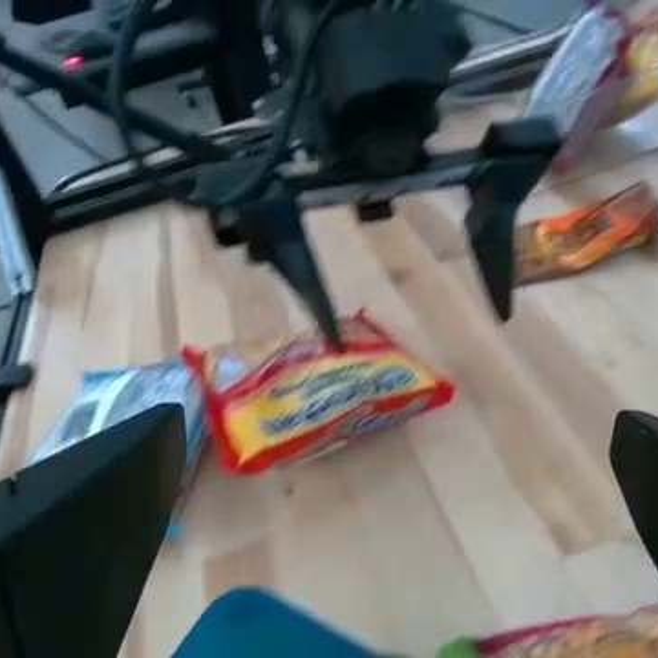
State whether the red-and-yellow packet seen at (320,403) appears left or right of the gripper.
Left.
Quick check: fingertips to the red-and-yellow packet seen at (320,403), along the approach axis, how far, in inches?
8.0 inches.
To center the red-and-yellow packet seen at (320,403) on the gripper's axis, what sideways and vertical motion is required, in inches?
Left 1.0 inches; down 4.0 inches.
